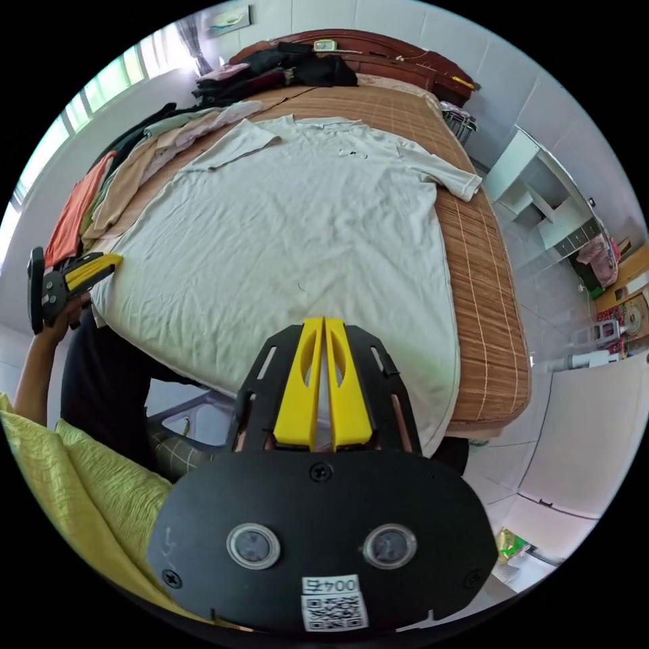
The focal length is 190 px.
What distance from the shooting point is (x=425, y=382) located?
0.164 meters

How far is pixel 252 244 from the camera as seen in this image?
0.216 m

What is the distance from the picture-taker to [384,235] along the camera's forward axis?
8.93 inches

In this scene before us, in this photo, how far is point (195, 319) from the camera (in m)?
0.182

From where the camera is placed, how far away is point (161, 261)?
206 millimetres

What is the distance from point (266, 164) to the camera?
0.906ft

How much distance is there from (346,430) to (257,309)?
0.159 metres

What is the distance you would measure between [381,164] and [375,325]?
1.078ft

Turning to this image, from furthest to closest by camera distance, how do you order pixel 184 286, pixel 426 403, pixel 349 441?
pixel 184 286 > pixel 426 403 > pixel 349 441

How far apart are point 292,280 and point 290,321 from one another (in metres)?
0.047

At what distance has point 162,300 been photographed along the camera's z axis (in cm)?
18.8

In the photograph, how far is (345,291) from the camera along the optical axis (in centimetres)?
19.8

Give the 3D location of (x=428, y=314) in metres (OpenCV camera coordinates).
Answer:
(0.112, -0.015, 0.187)

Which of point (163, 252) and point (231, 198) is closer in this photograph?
point (163, 252)

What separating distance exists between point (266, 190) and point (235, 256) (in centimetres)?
14.3

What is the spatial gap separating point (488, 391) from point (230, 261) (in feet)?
1.129

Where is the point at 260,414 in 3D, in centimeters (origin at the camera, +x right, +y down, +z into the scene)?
(-2.5, 3.3, 6.4)

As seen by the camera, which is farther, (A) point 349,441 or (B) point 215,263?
(B) point 215,263

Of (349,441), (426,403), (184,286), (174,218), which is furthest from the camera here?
(174,218)

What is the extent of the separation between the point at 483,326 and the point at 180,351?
36.1 centimetres

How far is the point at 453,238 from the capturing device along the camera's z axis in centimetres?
23.4

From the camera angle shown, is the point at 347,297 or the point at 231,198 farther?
the point at 231,198

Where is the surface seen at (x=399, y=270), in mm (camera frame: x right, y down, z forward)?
(89, -69, 210)
